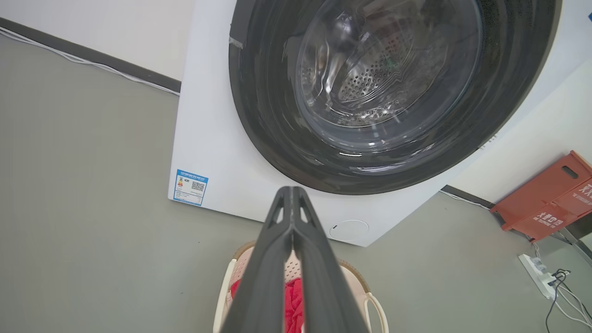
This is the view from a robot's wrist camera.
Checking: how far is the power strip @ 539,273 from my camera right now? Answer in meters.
about 0.884 m
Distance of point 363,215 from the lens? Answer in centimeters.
about 56.9 cm
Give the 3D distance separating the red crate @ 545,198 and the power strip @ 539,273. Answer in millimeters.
about 340 mm
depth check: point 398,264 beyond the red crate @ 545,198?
no
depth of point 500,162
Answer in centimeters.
about 98.7 cm
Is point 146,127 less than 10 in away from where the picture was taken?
no
